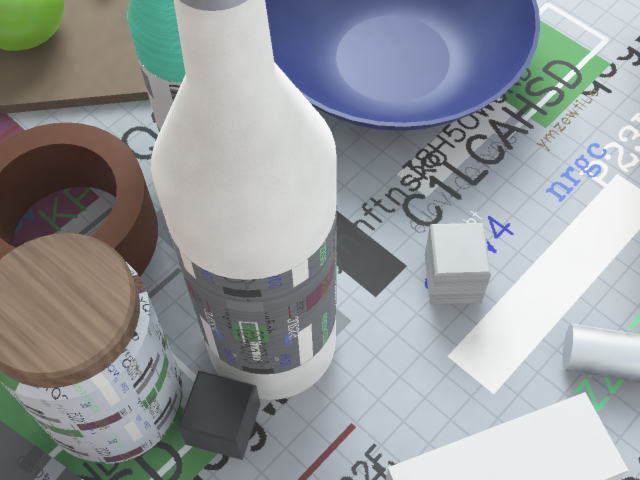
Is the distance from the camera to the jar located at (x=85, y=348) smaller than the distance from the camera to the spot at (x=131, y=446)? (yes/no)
yes

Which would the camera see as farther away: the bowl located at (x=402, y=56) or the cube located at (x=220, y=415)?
It would be the bowl.

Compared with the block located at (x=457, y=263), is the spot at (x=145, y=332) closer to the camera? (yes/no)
yes

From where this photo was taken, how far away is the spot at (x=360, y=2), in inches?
I'd estimate 25.4 in.

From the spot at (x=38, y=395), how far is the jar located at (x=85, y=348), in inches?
That's roughly 1.3 in.

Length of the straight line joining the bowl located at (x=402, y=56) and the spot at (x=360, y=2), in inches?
Somewhere around 2.3 in.

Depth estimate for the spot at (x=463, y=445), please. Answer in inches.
Approximately 18.0 in.

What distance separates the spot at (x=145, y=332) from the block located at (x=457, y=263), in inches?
About 7.4 in.

